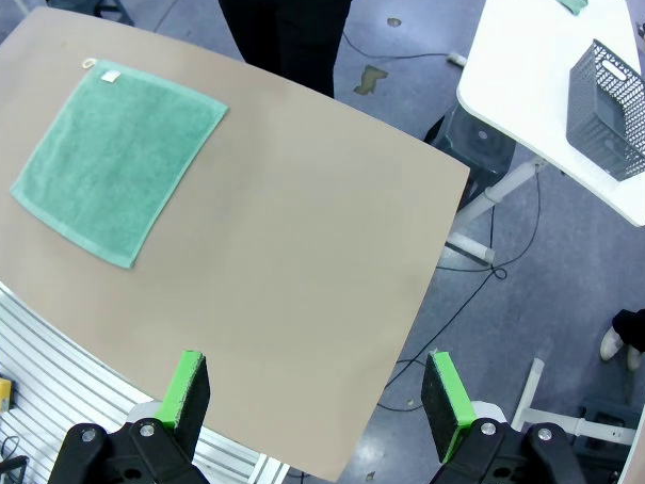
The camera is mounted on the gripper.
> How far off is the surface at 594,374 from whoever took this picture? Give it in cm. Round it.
152 centimetres
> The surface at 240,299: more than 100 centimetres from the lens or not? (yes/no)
No
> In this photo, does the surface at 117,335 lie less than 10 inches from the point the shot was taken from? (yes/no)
No
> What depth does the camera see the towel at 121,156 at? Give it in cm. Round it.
62 centimetres
